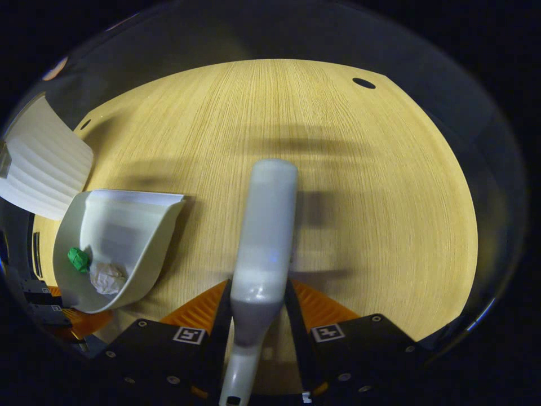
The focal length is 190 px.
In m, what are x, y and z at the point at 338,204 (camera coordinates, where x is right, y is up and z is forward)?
(0.069, -0.001, 0.179)

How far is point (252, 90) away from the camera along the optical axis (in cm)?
24.6

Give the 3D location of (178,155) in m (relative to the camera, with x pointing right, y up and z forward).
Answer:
(-0.109, 0.069, 0.201)

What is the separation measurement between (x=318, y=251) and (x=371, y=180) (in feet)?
0.360

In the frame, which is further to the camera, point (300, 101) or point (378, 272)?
point (300, 101)

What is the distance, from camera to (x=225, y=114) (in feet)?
0.738

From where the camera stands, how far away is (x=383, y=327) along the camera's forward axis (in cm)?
5.6

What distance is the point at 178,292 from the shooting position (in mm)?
147

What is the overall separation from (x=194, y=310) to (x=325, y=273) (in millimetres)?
119

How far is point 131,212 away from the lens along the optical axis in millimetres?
173

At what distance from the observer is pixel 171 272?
154 mm

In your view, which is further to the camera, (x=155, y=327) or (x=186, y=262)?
(x=186, y=262)

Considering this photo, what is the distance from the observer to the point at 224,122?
21.9cm

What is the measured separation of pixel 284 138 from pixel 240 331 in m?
0.223

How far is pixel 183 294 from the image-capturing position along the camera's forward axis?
146mm

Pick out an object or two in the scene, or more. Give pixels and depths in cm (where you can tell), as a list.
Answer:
- bin (41,163)
- dustpan (140,225)
- white broom (265,225): 12.5 cm
- desktop (371,186): 18.7 cm

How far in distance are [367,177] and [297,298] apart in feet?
0.533

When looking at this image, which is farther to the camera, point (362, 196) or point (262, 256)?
point (362, 196)
